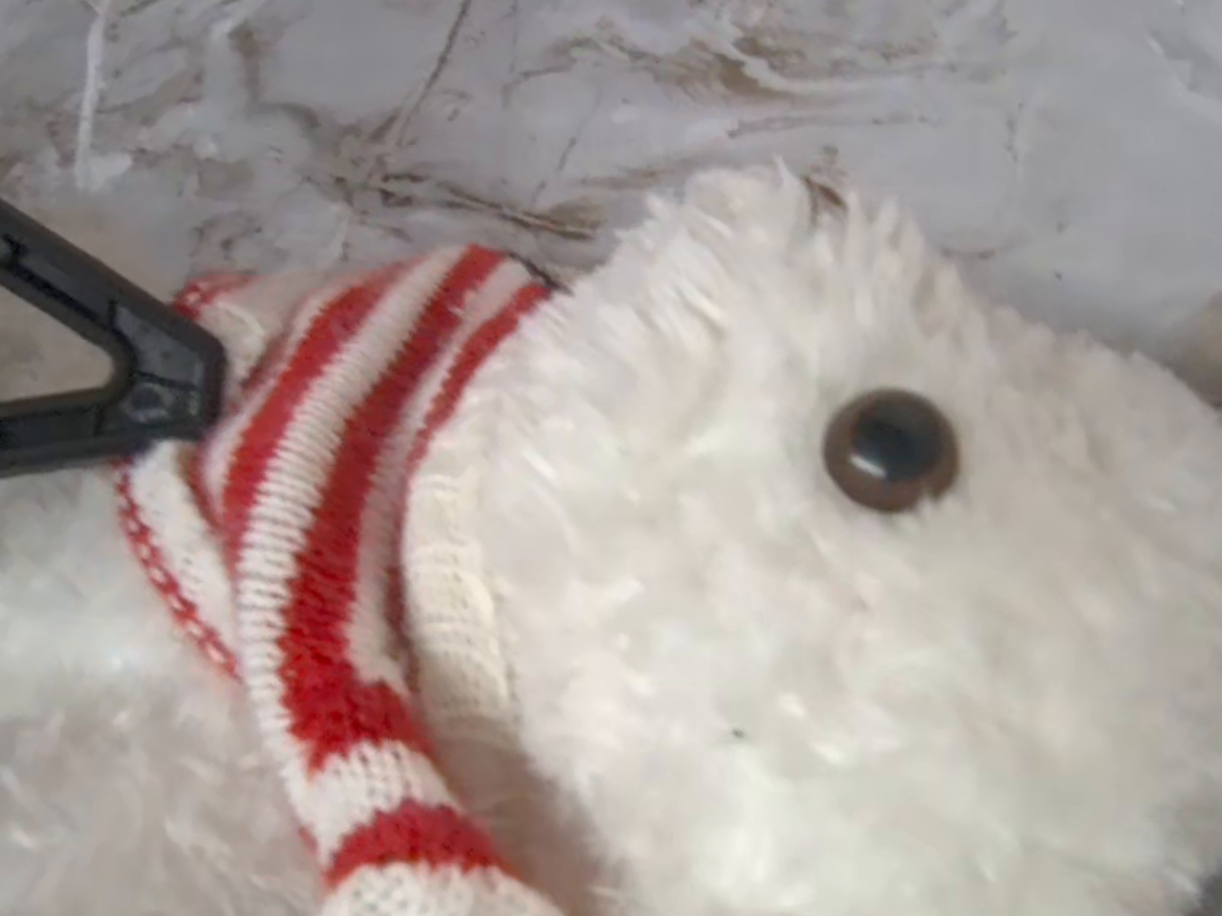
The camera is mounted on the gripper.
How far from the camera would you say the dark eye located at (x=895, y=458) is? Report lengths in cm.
12.7 cm.
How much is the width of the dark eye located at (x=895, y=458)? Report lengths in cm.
1.5 cm.
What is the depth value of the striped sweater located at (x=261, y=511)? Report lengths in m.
0.147 m.
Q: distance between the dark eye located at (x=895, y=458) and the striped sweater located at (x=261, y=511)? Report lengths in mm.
85 mm.
